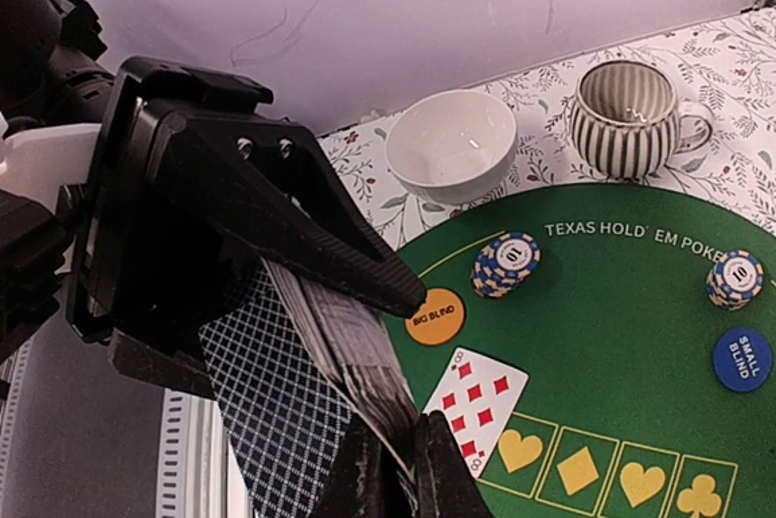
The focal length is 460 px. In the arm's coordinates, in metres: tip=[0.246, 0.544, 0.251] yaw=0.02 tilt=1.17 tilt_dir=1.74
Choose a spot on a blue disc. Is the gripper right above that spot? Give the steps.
Blue disc: pixel (741, 361)
Going straight down, the gripper lands at: (400, 429)
Offset right in the picture ≈ 0.179 m
Offset up in the picture ≈ 0.046 m
Picture right, in the arm's axes = (cos(yaw), sin(yaw)) = (cos(0.02), sin(0.02)) = (1.000, 0.020)
Picture up, in the arm's axes = (-sin(yaw), cos(yaw)) = (-0.020, 1.000)
Move = offset right × picture right + offset up × picture up = 0.179 × (1.000, 0.020) + 0.046 × (-0.020, 1.000) = (0.178, 0.050) m
Goal = tip + move = (0.246, 0.544) + (0.178, 0.050) = (0.424, 0.594) m
Distance to move = √(0.178² + 0.050²) = 0.185 m
Lined up (within 0.02 m)? 0.185 ≥ 0.02, so no
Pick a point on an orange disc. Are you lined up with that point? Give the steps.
Orange disc: pixel (435, 316)
Going straight down, the gripper lands at: (400, 429)
Offset right in the picture ≈ -0.045 m (measured parallel to the ground, though from here the point appears right of the landing spot)
Offset up in the picture ≈ 0.138 m
Picture right, in the arm's axes = (cos(yaw), sin(yaw)) = (cos(0.02), sin(0.02)) = (1.000, 0.020)
Picture up, in the arm's axes = (-sin(yaw), cos(yaw)) = (-0.020, 1.000)
Move = offset right × picture right + offset up × picture up = -0.045 × (1.000, 0.020) + 0.138 × (-0.020, 1.000) = (-0.048, 0.137) m
Goal = tip + move = (0.246, 0.544) + (-0.048, 0.137) = (0.198, 0.681) m
Distance to move = √((-0.048)² + 0.137²) = 0.145 m
Lined up (within 0.02 m)? 0.145 ≥ 0.02, so no
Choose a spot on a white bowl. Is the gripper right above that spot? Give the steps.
White bowl: pixel (452, 144)
Going straight down, the gripper lands at: (400, 429)
Offset right in the picture ≈ -0.010 m (measured parallel to the ground, though from here the point appears right of the landing spot)
Offset up in the picture ≈ 0.297 m
Picture right, in the arm's axes = (cos(yaw), sin(yaw)) = (cos(0.02), sin(0.02)) = (1.000, 0.020)
Picture up, in the arm's axes = (-sin(yaw), cos(yaw)) = (-0.020, 1.000)
Move = offset right × picture right + offset up × picture up = -0.010 × (1.000, 0.020) + 0.297 × (-0.020, 1.000) = (-0.016, 0.297) m
Goal = tip + move = (0.246, 0.544) + (-0.016, 0.297) = (0.230, 0.841) m
Distance to move = √((-0.016)² + 0.297²) = 0.297 m
Lined up (within 0.02 m)? 0.297 ≥ 0.02, so no
